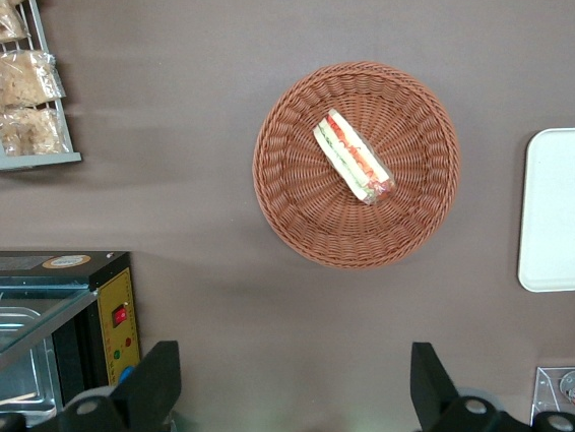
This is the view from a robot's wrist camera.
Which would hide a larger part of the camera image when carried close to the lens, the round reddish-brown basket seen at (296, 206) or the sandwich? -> The round reddish-brown basket.
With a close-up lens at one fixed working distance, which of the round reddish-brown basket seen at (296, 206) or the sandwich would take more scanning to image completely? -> The round reddish-brown basket.
